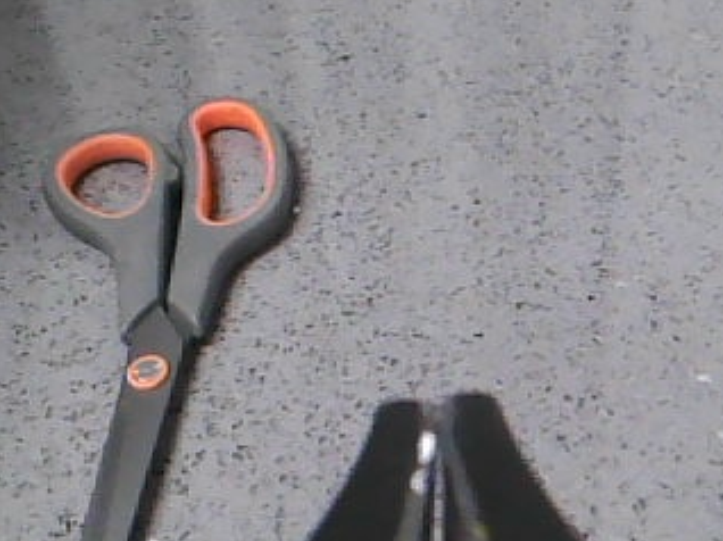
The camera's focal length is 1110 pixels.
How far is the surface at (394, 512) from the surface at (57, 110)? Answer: Around 34.1 centimetres.
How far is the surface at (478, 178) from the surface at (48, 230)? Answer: Around 13.7 centimetres.
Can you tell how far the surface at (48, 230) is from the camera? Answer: Around 35.9 centimetres.
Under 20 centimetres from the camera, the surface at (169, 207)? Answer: No.
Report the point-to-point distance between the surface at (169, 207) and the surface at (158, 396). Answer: Around 7.3 centimetres.
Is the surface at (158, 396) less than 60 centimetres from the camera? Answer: Yes.
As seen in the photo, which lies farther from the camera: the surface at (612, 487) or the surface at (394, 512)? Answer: The surface at (612, 487).
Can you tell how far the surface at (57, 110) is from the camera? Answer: Around 40.3 centimetres.
